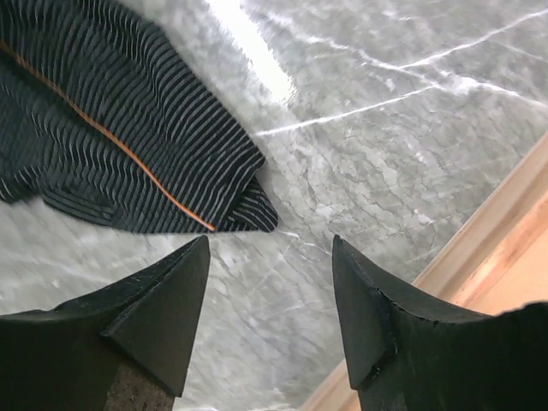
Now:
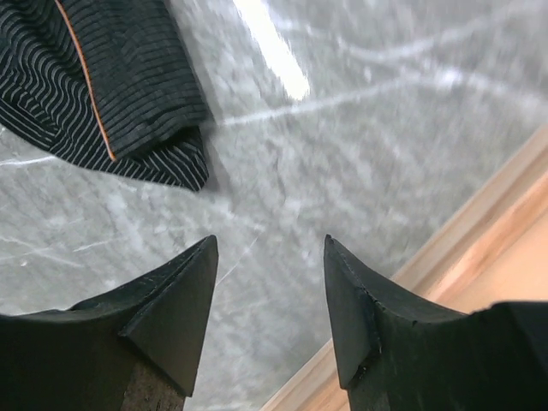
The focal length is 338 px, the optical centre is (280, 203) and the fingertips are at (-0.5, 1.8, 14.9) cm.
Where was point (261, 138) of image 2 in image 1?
[290, 148]
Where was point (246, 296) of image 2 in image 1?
[281, 301]
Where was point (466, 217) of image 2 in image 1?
[489, 215]
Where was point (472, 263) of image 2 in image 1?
[502, 257]
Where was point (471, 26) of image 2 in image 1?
[484, 36]
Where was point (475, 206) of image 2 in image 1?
[497, 203]
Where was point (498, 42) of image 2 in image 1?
[509, 51]
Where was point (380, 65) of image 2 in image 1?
[401, 75]
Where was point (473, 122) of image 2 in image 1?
[489, 125]
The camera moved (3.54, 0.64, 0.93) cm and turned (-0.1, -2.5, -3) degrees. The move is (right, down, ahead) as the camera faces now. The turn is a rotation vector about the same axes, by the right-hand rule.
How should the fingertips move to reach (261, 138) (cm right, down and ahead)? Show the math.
Same point in image 1: (290, 148)
Lens distortion: small
Corrected for the turn = (290, 148) rotated by (0.1, 2.5, 3) degrees = (308, 148)
Disparity in x = 308 - 261 = 47 px
Pixels from centre = 308 - 280 = 28 px
Depth = (focal length * move right - pixels from centre * move ahead) / disparity = (338 * 3.54 - 28 * 0.93) / 47 = (1196.52 - 26.04) / 47 = 1170.48 / 47 = 24.9 cm
Right of the camera = (x - centre x) * depth / focal length = (261 - 280) * 24.9 / 338 = -1.4 cm
Down from the camera = (y - centre y) * depth / focal length = (138 - 203) * 24.9 / 338 = -4.8 cm
Offset = (right, down, depth) - fingertips = (-1.4, -4.8, 24.9) - (-0.5, 1.8, 14.9) = (-0.9, -6.6, 10.0) cm
If I closed now, would that point be between the fingertips? no
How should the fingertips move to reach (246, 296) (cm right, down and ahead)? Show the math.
Same point in image 1: (281, 301)
Lens distortion: small
Corrected for the turn = (281, 301) rotated by (0.1, 2.5, 3) degrees = (291, 301)
Disparity in x = 291 - 246 = 45 px
Pixels from centre = 291 - 280 = 11 px
Depth = (focal length * move right - pixels from centre * move ahead) / disparity = (338 * 3.54 - 11 * 0.93) / 45 = (1196.52 - 10.23) / 45 = 1186.29 / 45 = 26.4 cm
Right of the camera = (x - centre x) * depth / focal length = (246 - 280) * 26.4 / 338 = -2.7 cm
Down from the camera = (y - centre y) * depth / focal length = (296 - 203) * 26.4 / 338 = 7.3 cm
Offset = (right, down, depth) - fingertips = (-2.7, 7.3, 26.4) - (-0.5, 1.8, 14.9) = (-2.2, 5.5, 11.5) cm
If I closed now, would that point be between the fingertips? no
